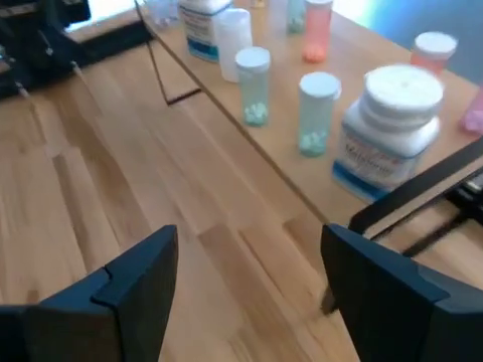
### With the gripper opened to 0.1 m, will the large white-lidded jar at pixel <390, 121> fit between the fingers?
yes

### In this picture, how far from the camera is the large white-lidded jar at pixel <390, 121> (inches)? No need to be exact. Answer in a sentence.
Seen from the camera, the large white-lidded jar at pixel <390, 121> lies at a depth of 7 in.

